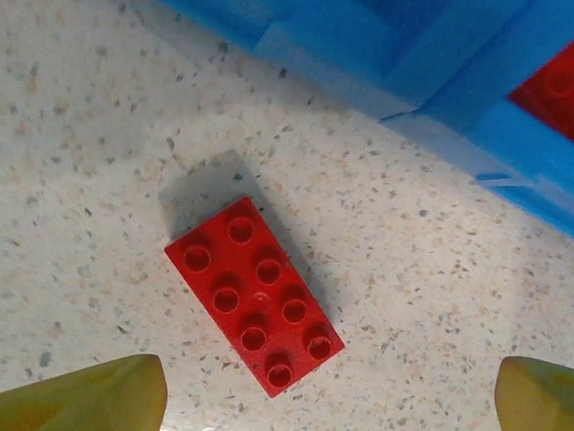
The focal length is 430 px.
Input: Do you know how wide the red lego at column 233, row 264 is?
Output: 3.1 cm
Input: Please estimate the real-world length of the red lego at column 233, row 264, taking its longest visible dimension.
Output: 6.3 cm
